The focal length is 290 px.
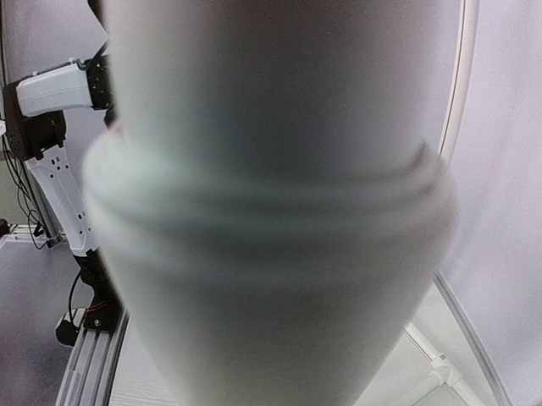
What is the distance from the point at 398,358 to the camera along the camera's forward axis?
45.6 centimetres

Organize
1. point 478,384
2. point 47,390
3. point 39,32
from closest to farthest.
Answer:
point 47,390 < point 478,384 < point 39,32

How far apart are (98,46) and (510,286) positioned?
0.995 metres

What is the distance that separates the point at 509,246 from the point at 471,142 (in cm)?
25.7

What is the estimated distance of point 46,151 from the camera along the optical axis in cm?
36.3

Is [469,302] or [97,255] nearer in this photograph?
[97,255]

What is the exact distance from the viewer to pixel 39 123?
338 millimetres

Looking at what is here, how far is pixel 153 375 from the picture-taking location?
16.57 inches

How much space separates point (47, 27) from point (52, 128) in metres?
0.352

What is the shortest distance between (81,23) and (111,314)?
0.623 meters

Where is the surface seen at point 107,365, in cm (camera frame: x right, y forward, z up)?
(-28.0, 41.1, -28.8)

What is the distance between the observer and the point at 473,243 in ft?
1.799

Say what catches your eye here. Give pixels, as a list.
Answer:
- upright white pipe (271, 211)

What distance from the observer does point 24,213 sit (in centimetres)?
70.7

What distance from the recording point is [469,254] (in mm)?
561

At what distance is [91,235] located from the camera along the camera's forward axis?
0.451 metres

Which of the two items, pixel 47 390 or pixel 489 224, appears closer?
pixel 47 390

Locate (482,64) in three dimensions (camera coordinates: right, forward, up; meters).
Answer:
(0.485, 0.475, 0.311)
